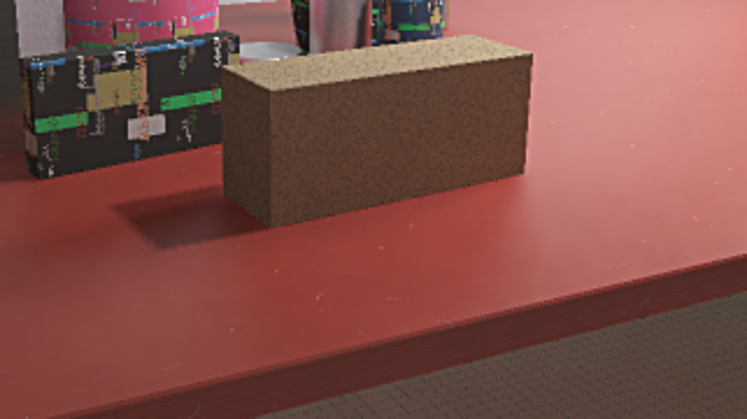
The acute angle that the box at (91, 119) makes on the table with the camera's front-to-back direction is 51 degrees.
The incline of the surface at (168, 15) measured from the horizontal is 89 degrees.
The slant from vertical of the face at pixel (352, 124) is 0 degrees.
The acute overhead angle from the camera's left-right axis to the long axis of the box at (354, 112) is 33 degrees.
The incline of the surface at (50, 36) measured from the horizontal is 90 degrees.
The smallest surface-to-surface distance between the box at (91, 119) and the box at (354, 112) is 109 mm.
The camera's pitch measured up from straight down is 69 degrees.
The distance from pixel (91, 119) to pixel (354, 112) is 226 mm.
